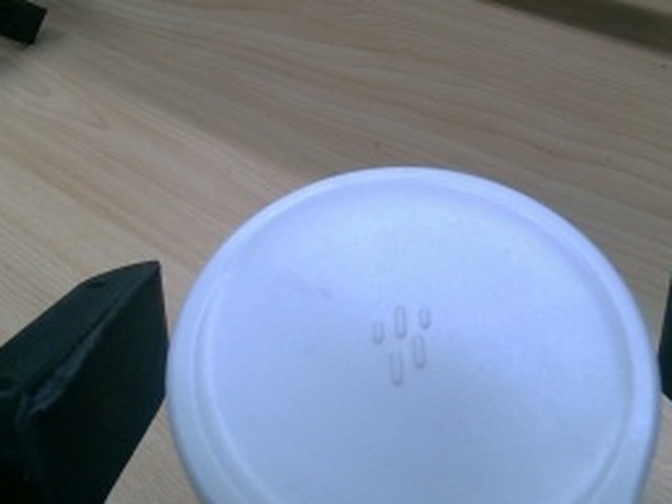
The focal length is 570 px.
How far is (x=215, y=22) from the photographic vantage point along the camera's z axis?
343mm

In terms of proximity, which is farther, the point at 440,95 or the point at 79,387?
the point at 440,95

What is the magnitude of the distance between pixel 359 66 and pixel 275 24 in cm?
6.6

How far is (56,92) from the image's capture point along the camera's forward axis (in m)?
0.31

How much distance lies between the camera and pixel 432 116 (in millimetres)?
283

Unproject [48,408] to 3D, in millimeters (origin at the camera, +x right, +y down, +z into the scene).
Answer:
(-31, 17, 63)

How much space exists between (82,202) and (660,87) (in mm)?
292

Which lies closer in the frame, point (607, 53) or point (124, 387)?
point (124, 387)

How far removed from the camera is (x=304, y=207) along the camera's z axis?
90mm

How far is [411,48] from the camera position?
319 millimetres

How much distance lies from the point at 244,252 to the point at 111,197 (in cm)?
19.6

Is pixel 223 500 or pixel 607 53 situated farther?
pixel 607 53

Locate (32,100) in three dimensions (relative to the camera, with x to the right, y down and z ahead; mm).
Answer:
(-161, -81, 306)

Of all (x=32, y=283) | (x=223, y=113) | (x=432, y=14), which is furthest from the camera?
(x=432, y=14)

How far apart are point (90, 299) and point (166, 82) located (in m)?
0.26

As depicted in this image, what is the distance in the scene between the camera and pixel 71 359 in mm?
69

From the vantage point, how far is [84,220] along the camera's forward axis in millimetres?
253

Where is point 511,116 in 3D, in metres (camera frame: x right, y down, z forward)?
(0.088, -0.068, 0.281)

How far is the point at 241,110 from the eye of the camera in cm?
29.3

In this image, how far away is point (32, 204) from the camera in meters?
0.26

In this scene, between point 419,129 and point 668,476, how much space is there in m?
0.18

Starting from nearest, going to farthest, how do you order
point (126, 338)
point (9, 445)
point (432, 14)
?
point (9, 445) < point (126, 338) < point (432, 14)

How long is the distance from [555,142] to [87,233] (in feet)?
0.71
